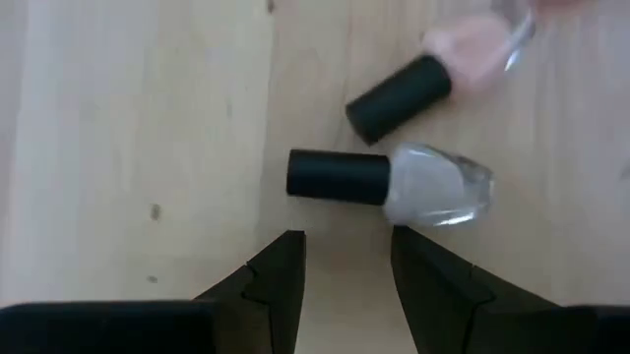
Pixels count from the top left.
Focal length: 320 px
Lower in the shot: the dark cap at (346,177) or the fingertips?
the fingertips
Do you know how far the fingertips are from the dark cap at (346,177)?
2.5 centimetres
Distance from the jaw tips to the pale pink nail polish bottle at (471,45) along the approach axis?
0.7 centimetres
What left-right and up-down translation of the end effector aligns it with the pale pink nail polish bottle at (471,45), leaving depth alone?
3.6 centimetres right and 6.1 centimetres up
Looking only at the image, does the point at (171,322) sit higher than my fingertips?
no
